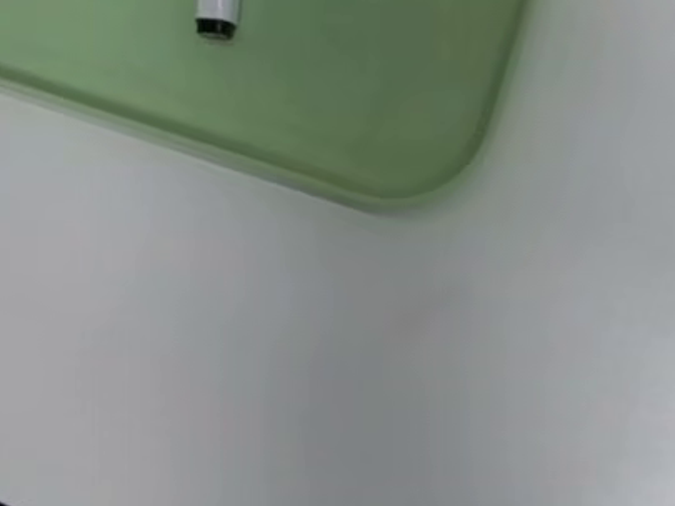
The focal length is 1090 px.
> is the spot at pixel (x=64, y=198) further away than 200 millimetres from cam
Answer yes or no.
yes
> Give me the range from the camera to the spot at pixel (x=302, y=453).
372 millimetres
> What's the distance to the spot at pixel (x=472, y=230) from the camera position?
361 millimetres
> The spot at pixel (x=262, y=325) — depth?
376 millimetres
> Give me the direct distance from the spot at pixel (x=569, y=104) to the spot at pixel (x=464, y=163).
39 millimetres
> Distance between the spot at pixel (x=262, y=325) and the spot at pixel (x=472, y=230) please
79 millimetres
